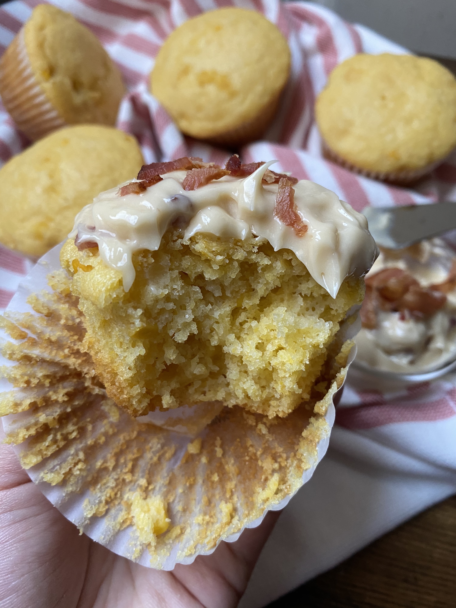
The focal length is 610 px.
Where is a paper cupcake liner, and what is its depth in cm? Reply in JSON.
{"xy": [380, 175], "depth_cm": 30.4}
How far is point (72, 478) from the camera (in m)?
0.196
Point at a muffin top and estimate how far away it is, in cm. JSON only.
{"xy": [220, 71], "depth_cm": 29.9}
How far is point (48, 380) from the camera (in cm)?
19.8
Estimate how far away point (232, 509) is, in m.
0.197
